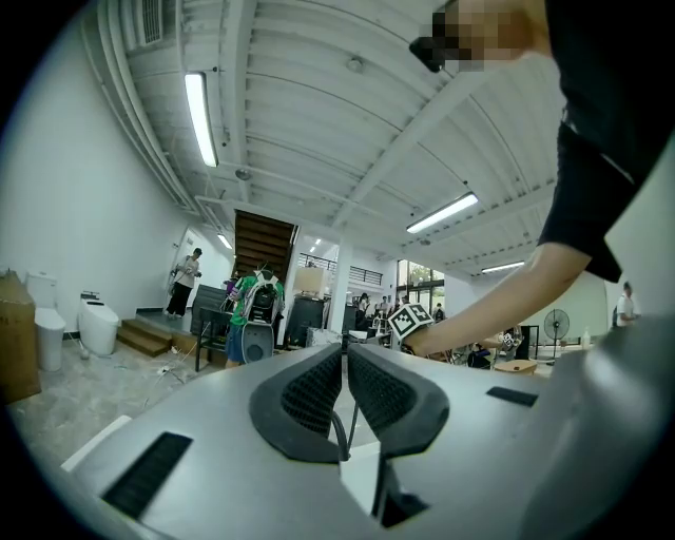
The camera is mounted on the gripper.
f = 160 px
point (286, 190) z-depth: 2.5 m
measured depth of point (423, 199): 2.2 m
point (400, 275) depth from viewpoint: 5.0 m
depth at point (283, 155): 1.8 m
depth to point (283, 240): 3.6 m
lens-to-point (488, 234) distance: 2.5 m
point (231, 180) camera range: 2.2 m
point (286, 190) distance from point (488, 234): 4.0 m
